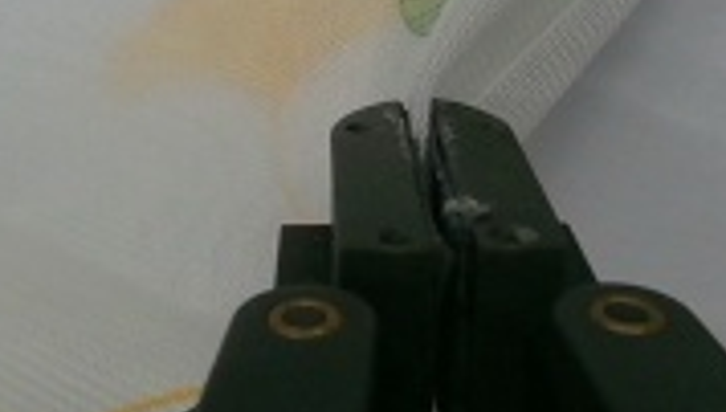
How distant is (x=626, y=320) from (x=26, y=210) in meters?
0.126

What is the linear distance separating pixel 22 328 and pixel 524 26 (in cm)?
10.2

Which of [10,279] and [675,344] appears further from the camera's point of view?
[10,279]

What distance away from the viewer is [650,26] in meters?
0.153

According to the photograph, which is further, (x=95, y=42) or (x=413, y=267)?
(x=95, y=42)

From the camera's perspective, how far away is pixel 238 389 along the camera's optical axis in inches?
2.56

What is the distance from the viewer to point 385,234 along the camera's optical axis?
0.082m

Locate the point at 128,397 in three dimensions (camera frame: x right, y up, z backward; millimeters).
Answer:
(-40, -32, -152)

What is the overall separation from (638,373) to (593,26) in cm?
8.9

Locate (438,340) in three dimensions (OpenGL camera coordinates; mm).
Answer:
(7, -12, -84)

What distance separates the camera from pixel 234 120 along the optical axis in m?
0.166

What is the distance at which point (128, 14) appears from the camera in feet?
0.576

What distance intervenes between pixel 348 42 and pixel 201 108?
3.0 cm

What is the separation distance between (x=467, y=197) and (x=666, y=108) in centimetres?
7.4

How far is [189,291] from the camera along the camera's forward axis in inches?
6.19

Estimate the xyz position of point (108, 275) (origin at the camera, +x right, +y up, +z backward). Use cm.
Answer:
(-4.6, -1.2, -16.1)

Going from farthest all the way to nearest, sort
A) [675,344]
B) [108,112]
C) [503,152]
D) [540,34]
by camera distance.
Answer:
[108,112] > [540,34] > [503,152] > [675,344]

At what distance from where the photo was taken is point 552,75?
0.140 metres

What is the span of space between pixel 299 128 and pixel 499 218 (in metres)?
0.086

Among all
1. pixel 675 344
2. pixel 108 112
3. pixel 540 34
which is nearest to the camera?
pixel 675 344

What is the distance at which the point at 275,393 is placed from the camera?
0.065 metres

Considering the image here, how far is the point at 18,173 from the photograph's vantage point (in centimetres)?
16.9
